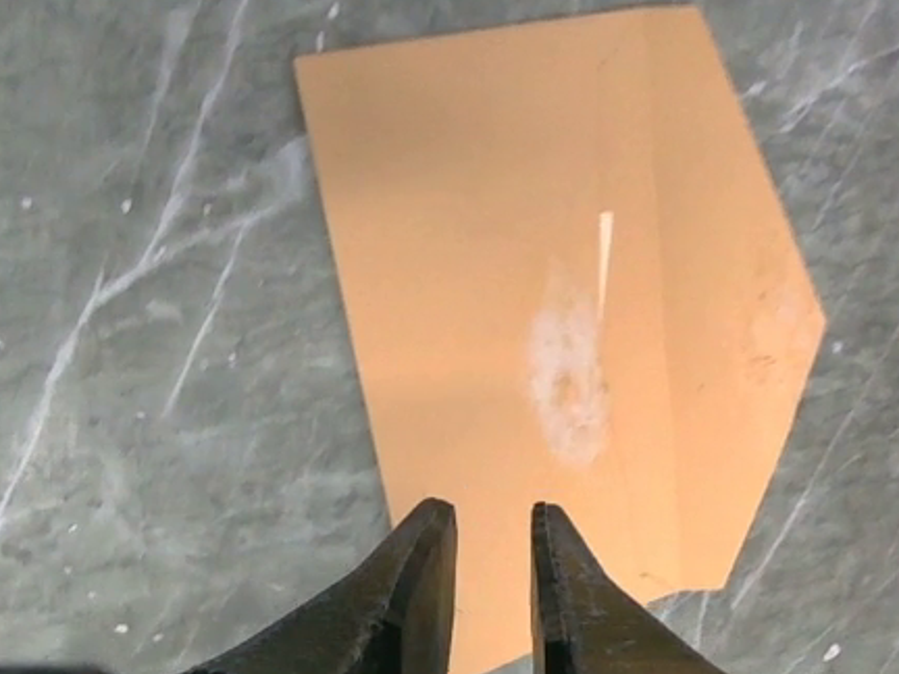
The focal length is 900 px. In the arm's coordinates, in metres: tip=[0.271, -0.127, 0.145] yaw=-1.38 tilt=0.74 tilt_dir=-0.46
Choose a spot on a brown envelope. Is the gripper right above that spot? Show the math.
Brown envelope: pixel (587, 321)
Going straight down, the gripper lands at: (282, 337)
Gap right in the image ≈ 0.101 m
Gap up in the image ≈ -0.003 m
Image right, in the arm's axes = (cos(yaw), sin(yaw)) = (cos(-1.38), sin(-1.38)) = (0.190, -0.982)
Image up, in the arm's axes = (-sin(yaw), cos(yaw)) = (0.982, 0.190)
Move = gap right × image right + gap up × image up = 0.101 × (0.190, -0.982) + (-0.003) × (0.982, 0.190) = (0.016, -0.100) m
Target = tip + move = (0.271, -0.127) + (0.016, -0.100) = (0.287, -0.227) m
Length of the move = √(0.016² + (-0.100)²) = 0.101 m
Lined up (within 0.02 m)? 0.101 ≥ 0.02, so no
